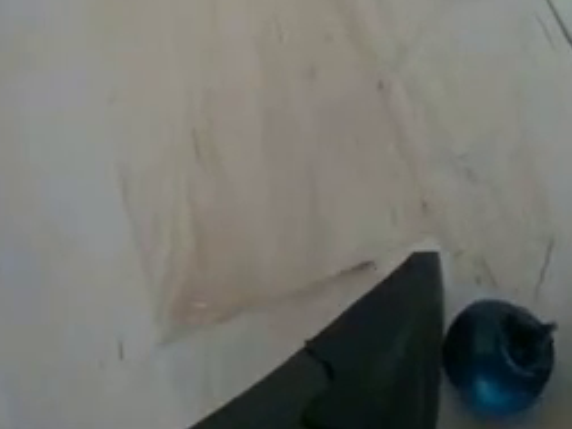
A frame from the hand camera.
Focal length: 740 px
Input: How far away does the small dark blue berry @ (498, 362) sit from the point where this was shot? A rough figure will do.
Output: Roughly 10 cm from the viewpoint.
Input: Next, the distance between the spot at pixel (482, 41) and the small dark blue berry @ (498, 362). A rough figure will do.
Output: It's about 5 cm.
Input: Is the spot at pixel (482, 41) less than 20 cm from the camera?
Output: Yes
